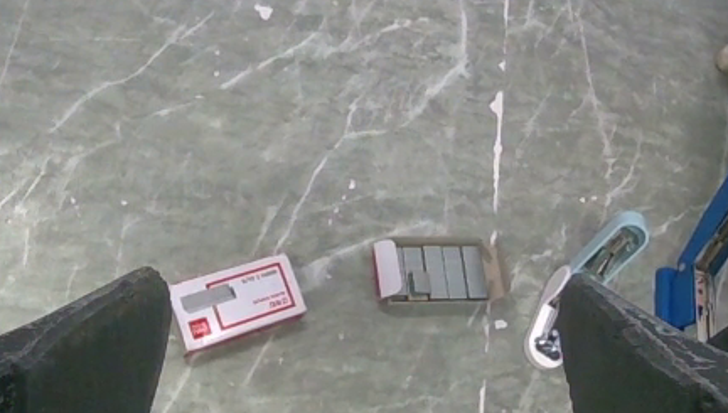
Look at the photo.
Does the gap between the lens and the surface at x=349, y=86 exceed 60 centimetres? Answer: no
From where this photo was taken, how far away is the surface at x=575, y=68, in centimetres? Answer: approximately 56.8 centimetres
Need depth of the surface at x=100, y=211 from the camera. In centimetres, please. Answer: approximately 40.8 centimetres
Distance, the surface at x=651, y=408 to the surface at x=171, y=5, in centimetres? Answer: approximately 43.9 centimetres
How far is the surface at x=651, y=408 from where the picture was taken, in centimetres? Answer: approximately 9.7 centimetres
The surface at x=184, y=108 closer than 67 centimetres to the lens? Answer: yes
